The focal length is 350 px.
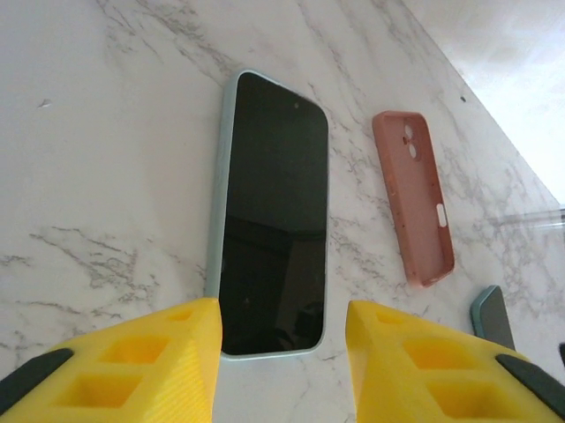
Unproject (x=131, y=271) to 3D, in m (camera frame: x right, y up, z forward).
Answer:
(-0.062, -0.026, 0.143)

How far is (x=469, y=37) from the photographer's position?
39.3 cm

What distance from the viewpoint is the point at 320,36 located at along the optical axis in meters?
0.257

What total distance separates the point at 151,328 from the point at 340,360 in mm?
170

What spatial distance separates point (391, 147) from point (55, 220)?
0.804 ft

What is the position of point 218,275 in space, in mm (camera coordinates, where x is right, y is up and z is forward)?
(-29, -30, 159)

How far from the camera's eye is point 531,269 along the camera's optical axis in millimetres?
508

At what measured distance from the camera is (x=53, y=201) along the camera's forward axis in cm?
12.9

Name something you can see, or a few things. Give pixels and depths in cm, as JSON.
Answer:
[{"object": "pink case", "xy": [413, 198], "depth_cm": 30.2}, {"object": "phone", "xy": [274, 211], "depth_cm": 18.5}]

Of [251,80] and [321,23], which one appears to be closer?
[251,80]

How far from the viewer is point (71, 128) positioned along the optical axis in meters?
0.137

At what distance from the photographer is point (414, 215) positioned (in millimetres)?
299

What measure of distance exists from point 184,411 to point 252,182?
125 mm

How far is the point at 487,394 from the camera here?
0.056 m

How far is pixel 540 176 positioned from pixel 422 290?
50.8 centimetres

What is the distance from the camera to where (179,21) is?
7.04 inches

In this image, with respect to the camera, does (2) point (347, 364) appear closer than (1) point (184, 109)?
No
